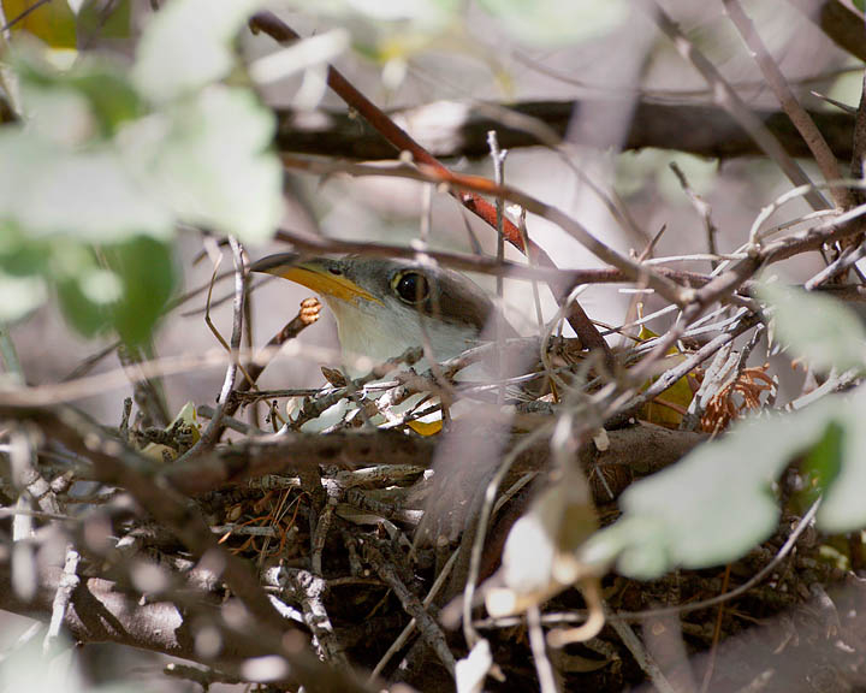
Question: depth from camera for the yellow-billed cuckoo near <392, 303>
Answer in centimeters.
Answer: 36.6cm

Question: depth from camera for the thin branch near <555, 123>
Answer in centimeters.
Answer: 38.9cm

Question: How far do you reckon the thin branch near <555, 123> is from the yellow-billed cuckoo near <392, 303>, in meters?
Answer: 0.073m

